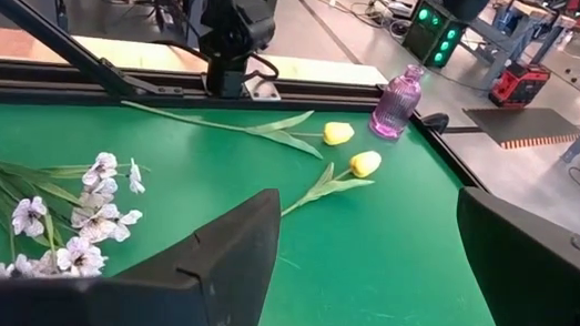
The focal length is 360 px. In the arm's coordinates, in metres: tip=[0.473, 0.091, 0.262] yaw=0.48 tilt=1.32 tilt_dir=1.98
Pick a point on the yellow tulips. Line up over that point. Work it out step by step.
Yellow tulips: at (365, 163)
Going straight down, the gripper lands: below the picture
Error right in the picture ≈ 0.107 m
Error up in the picture ≈ 0.335 m
Picture right, in the arm's axes = (cos(yaw), sin(yaw)) = (cos(0.48), sin(0.48)) = (0.887, 0.462)
Picture up, in the arm's axes = (-sin(yaw), cos(yaw)) = (-0.462, 0.887)
Move = error right · picture right + error up · picture up = 0.107 · (0.887, 0.462) + 0.335 · (-0.462, 0.887) = (-0.060, 0.347) m
New position = tip + move = (0.473, 0.091) + (-0.060, 0.347) = (0.413, 0.438) m
Distance to move = √((-0.060)² + 0.347²) = 0.352 m
Lined up to begin with (within 0.02 m)? 0.352 ≥ 0.02, so no
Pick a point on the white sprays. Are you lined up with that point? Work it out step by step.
White sprays: at (78, 225)
Going straight down, the gripper lands: below the picture
Error right in the picture ≈ -0.179 m
Error up in the picture ≈ 0.134 m
Picture right, in the arm's axes = (cos(yaw), sin(yaw)) = (cos(0.48), sin(0.48)) = (0.887, 0.462)
Picture up, in the arm's axes = (-sin(yaw), cos(yaw)) = (-0.462, 0.887)
Move = error right · picture right + error up · picture up = -0.179 · (0.887, 0.462) + 0.134 · (-0.462, 0.887) = (-0.221, 0.036) m
New position = tip + move = (0.473, 0.091) + (-0.221, 0.036) = (0.252, 0.127) m
Distance to move = √((-0.221)² + 0.036²) = 0.224 m
Lined up (within 0.02 m)? 0.224 ≥ 0.02, so no
